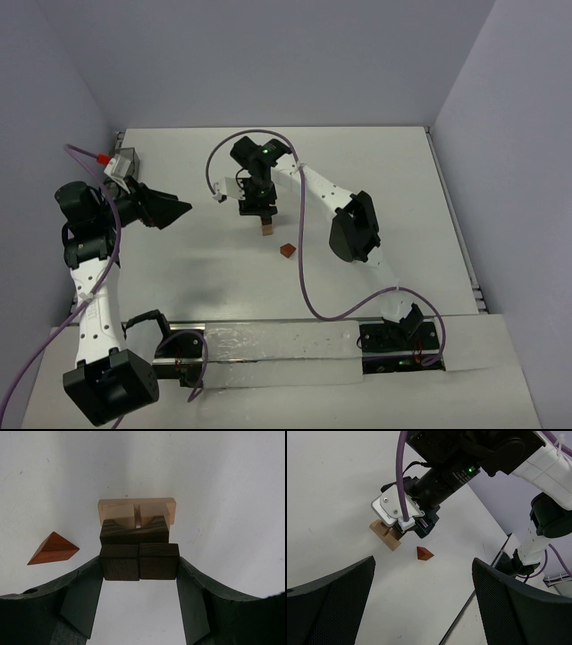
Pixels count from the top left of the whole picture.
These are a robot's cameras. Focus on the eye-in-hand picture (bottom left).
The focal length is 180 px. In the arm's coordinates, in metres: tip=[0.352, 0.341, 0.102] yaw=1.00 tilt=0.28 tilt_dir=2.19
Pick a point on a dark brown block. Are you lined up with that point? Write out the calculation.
Dark brown block: at (134, 530)
Spot straight below the gripper: (139, 558)
Offset right in the picture ≈ -0.003 m
Offset up in the picture ≈ 0.017 m
Picture right, in the arm's axes = (cos(yaw), sin(yaw)) = (cos(1.00), sin(1.00)) = (0.540, 0.841)
Picture up, in the arm's axes = (-sin(yaw), cos(yaw)) = (-0.841, 0.540)
Move = offset right × picture right + offset up × picture up = -0.003 × (0.540, 0.841) + 0.017 × (-0.841, 0.540) = (-0.016, 0.007) m
Target = tip + move = (0.352, 0.341) + (-0.016, 0.007) = (0.336, 0.348) m
Length of the move = √((-0.016)² + 0.007²) = 0.017 m
Lined up (within 0.02 m)? 0.017 < 0.02, so yes
